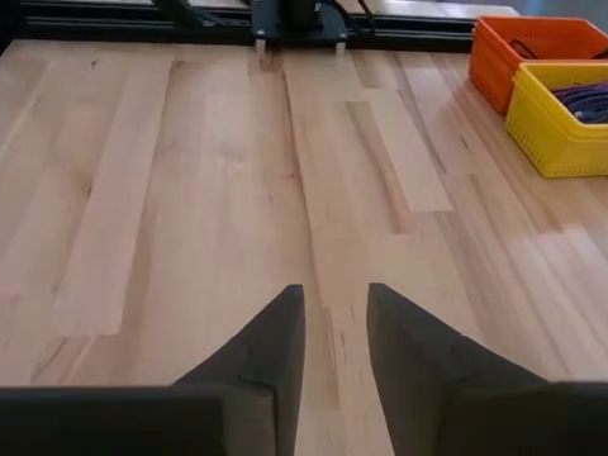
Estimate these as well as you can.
### How far does the yellow basket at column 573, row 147 lie from the point of view of this shot?
Options: 180 millimeters | 372 millimeters
372 millimeters

### Give me the side offset to the yellow basket, measured from the fingertips.
Options: 238 millimeters right | 238 millimeters left
238 millimeters right

